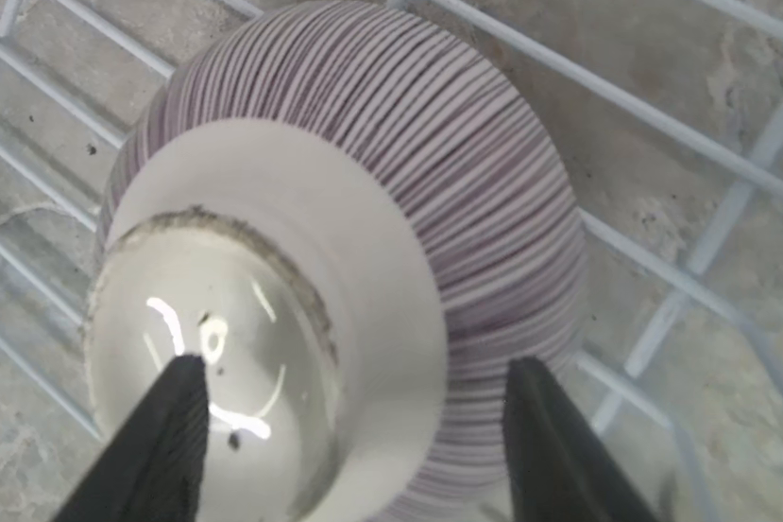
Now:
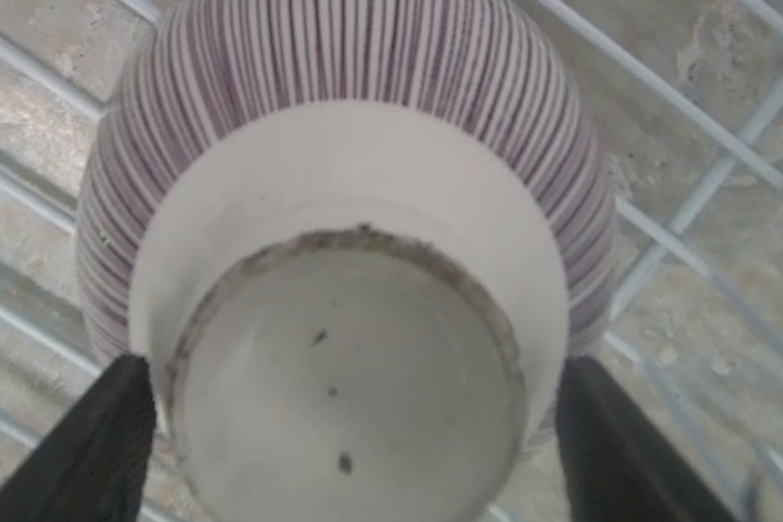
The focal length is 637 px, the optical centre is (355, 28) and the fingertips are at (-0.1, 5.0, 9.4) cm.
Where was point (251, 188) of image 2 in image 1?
[148, 189]
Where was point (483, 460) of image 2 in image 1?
[312, 440]
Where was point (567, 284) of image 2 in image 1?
[438, 283]
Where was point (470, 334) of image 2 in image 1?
[295, 309]
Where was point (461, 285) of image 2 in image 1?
[270, 257]
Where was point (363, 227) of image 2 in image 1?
[195, 208]
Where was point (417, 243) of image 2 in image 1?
[234, 221]
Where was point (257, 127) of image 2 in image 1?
[169, 146]
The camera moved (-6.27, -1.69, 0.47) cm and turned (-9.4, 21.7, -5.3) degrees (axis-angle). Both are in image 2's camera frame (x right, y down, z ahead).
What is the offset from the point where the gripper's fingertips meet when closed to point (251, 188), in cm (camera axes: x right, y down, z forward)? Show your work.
Same point in image 1: (148, 189)
Lens distortion: small
Corrected for the turn = (148, 189) rotated by (9.4, -21.7, 5.3) degrees = (-175, 68)
Parallax in x = -175 - 251 = -426 px
Pixels from centre = -175 - 355 = -530 px
Depth = (focal length × move right - pixels from centre × move ahead) / parallax = (637 × (-6.27) - (-530) × 0.47) / (-426) = (-3993.99 - (-249.1)) / (-426) = -3744.89 / (-426) = 8.8 cm
Right of the camera = (x - centre x) × depth / focal length = (251 - 355) × 8.8 / 637 = -1.4 cm
Down from the camera = (y - centre y) × depth / focal length = (188 - 28) × 8.8 / 637 = 2.2 cm
Offset = (right, down, depth) - fingertips = (-1.4, 2.2, 8.8) - (-0.1, 5.0, 9.4) = (-1.3, -2.8, -0.6) cm
Would closing now pinch that exact spot? no
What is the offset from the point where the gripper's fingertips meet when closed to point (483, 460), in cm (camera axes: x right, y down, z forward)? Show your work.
Same point in image 1: (312, 440)
Lens distortion: small
Corrected for the turn = (312, 440) rotated by (9.4, -21.7, 5.3) degrees = (31, 323)
Parallax in x = 31 - 483 = -452 px
Pixels from centre = 31 - 355 = -324 px
Depth = (focal length × move right - pixels from centre × move ahead) / parallax = (637 × (-6.27) - (-324) × 0.47) / (-452) = (-3993.99 - (-152.28)) / (-452) = -3841.71 / (-452) = 8.5 cm
Right of the camera ≈ 1.7 cm
Down from the camera ≈ 5.4 cm
Offset = (right, down, depth) - fingertips = (1.7, 5.4, 8.5) - (-0.1, 5.0, 9.4) = (1.8, 0.4, -0.9) cm
Would closing now pinch that exact spot? yes
